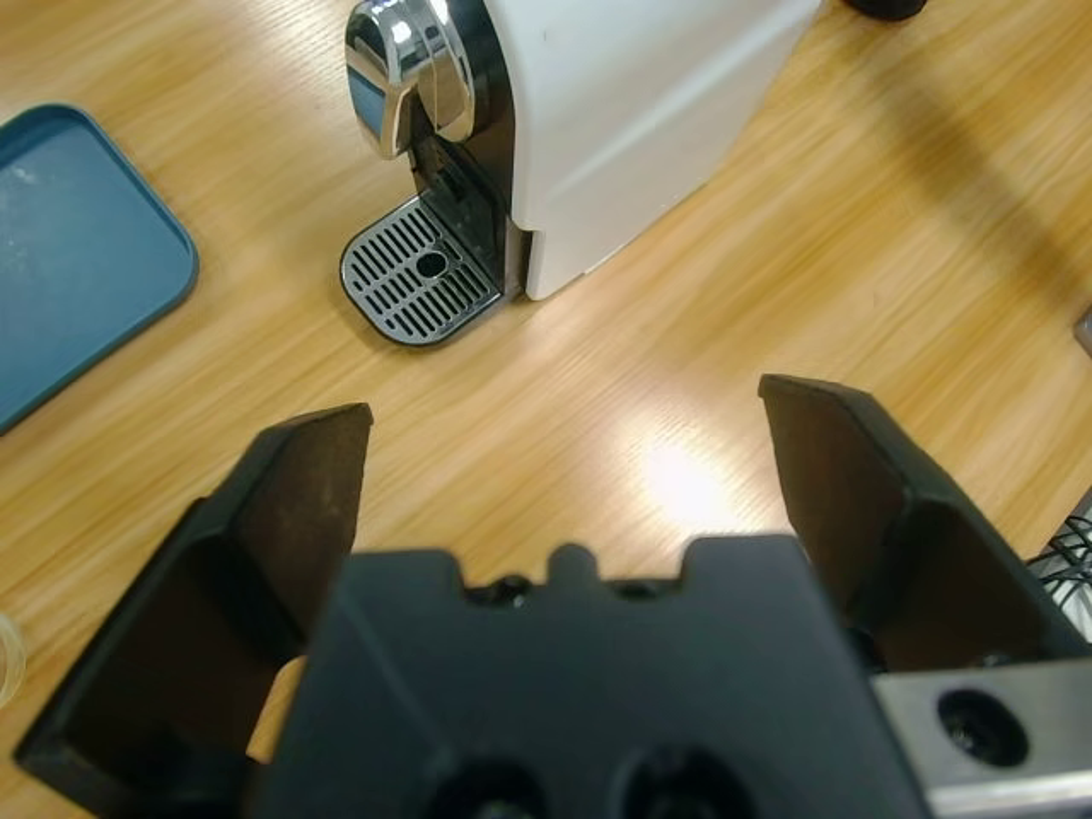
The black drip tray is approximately three inches in width.
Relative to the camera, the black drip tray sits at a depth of twelve inches.
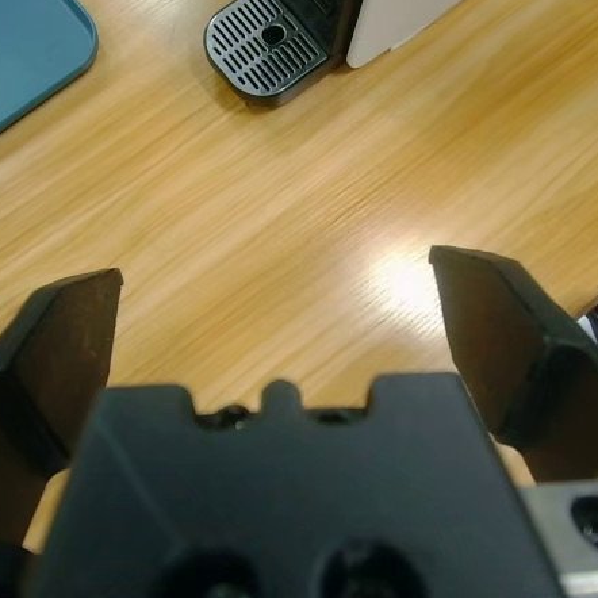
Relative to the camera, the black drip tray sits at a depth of twelve inches.
